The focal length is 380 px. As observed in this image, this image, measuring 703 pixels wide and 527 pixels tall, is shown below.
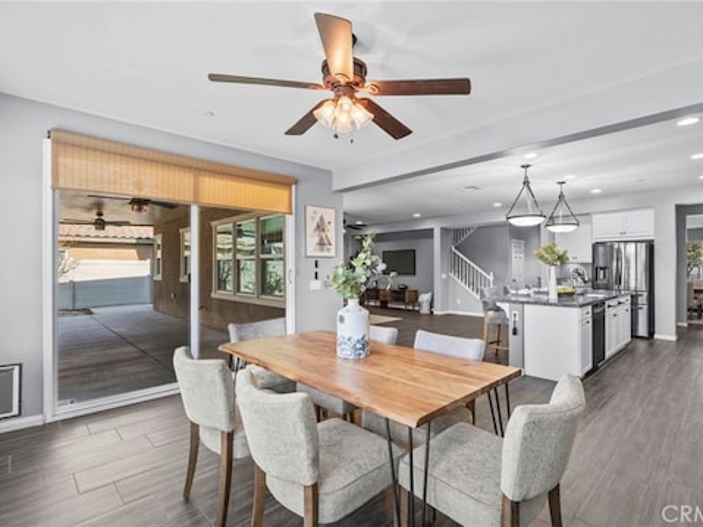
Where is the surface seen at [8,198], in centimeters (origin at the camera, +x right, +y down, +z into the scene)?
(-261, -50, 312)

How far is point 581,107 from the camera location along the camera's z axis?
277 cm

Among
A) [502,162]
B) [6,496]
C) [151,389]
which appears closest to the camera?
[6,496]

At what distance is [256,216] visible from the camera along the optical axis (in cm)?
485

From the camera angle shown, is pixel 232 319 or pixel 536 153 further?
pixel 232 319

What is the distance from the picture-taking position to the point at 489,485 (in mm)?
1340

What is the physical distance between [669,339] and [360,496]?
6925 millimetres

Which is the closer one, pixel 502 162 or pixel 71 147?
pixel 71 147

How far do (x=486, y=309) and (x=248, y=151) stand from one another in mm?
3744

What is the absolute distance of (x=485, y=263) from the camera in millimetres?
10562

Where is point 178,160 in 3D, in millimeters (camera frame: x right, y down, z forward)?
(-1660, -999, 3815)

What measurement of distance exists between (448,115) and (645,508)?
301cm

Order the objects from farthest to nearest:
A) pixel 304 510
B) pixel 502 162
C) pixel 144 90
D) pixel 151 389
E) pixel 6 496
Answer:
pixel 502 162
pixel 151 389
pixel 144 90
pixel 6 496
pixel 304 510

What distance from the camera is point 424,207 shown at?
836cm

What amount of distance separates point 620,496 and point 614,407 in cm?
150

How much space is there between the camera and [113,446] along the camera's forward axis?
110 inches

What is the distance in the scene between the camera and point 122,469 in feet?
8.15

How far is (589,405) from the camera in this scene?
324 centimetres

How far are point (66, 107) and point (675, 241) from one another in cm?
867

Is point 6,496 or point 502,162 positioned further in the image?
point 502,162

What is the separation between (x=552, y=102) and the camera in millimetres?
2889

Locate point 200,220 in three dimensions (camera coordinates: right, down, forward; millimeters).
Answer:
(-1554, -446, 4081)

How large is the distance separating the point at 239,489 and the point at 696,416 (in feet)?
11.7
